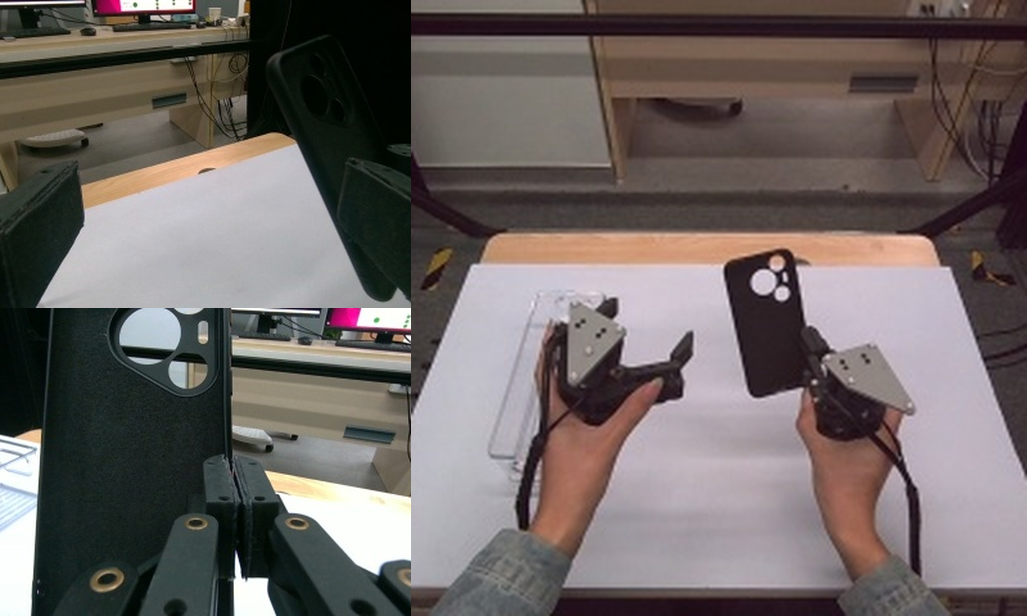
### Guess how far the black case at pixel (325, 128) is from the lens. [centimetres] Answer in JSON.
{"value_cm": 18.4}

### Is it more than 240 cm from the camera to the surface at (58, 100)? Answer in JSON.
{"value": false}

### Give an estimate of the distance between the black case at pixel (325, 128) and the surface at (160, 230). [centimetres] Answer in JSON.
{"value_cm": 26.5}

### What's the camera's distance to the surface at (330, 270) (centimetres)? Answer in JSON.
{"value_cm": 33.2}

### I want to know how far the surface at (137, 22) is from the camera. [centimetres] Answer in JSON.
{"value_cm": 174.1}

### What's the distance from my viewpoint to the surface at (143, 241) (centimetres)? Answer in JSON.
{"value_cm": 35.7}

